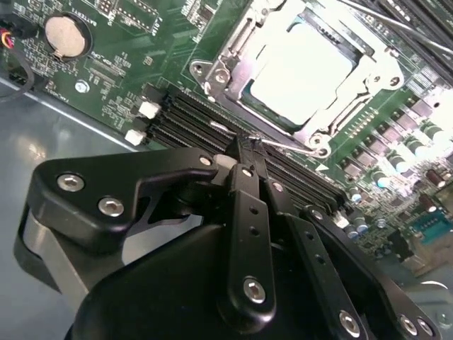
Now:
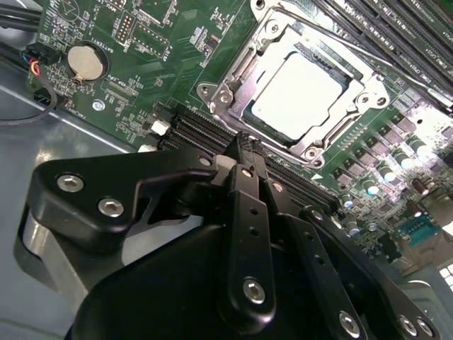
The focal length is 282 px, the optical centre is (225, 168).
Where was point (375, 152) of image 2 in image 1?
[387, 139]
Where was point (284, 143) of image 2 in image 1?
[287, 129]
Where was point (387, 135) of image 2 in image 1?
[400, 120]
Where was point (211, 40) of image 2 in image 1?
[205, 11]
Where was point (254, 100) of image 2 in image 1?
[253, 80]
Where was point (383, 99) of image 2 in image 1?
[397, 79]
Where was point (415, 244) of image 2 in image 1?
[429, 242]
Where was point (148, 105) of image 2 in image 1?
[136, 87]
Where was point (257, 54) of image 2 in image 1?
[256, 26]
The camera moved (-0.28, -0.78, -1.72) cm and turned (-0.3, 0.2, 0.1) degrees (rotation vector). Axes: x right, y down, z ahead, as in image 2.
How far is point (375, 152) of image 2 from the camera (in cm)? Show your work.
In image 1: (387, 139)
Lens distortion: small
Without the rotation = (387, 139) rotated by (0.3, -0.2, -0.1) degrees = (386, 137)
Parallax in y = 137 − 152 = -15 px
Pixels from centre = 137 − 168 = -31 px
Depth = (focal length × move down − pixels from centre × move ahead) / parallax = (282 × (-0.78) − (-31) × (-1.72)) / (-15) = (-219.96 − 53.32) / (-15) = -273.28 / (-15) = 18.2 cm
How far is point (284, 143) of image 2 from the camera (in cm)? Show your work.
In image 1: (287, 129)
Lens distortion: small
Without the rotation = (287, 129) rotated by (0.3, -0.2, -0.1) degrees = (286, 127)
Parallax in y = 127 − 143 = -16 px
Pixels from centre = 127 − 168 = -41 px
Depth = (focal length × move down − pixels from centre × move ahead) / parallax = (282 × (-0.78) − (-41) × (-1.72)) / (-16) = (-219.96 − 70.52) / (-16) = -290.48 / (-16) = 18.2 cm
